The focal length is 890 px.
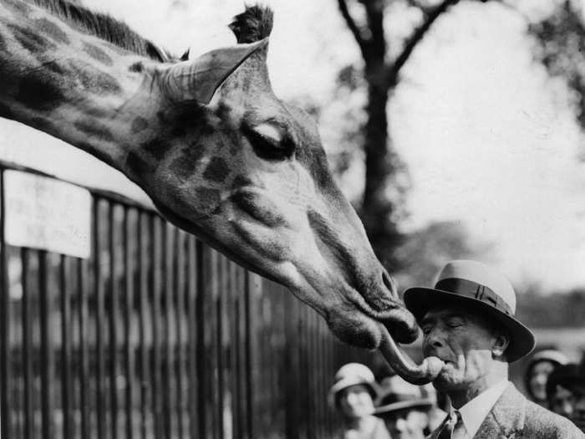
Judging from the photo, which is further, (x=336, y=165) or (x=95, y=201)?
(x=336, y=165)

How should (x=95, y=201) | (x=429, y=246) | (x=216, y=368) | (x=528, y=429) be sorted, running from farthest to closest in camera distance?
(x=429, y=246)
(x=216, y=368)
(x=95, y=201)
(x=528, y=429)

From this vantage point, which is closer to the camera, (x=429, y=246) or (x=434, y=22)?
(x=434, y=22)

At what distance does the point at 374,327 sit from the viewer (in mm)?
3023

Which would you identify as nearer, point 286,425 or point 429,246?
point 286,425

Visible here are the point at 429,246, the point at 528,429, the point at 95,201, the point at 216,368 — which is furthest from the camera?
the point at 429,246

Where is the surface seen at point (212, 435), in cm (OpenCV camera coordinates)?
(-51, 137, 564)

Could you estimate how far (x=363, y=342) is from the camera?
9.91ft

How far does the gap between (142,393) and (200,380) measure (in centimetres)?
73

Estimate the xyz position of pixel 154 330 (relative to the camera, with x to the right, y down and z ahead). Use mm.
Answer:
(-765, 615, 4918)

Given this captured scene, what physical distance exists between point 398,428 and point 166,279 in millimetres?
1674

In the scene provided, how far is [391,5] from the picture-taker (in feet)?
23.6

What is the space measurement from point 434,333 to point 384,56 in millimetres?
4223

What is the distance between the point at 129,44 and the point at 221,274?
2.84m

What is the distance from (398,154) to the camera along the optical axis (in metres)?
7.38

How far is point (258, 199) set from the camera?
10.1 ft

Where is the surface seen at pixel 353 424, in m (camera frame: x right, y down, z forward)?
(0.39, 1.31, 5.69)

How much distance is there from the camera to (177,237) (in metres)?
5.34

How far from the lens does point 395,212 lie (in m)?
7.37

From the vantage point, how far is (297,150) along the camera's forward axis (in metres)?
3.17

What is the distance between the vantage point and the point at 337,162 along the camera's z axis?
742cm

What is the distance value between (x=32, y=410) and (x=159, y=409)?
1172 mm

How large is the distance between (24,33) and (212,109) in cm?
69
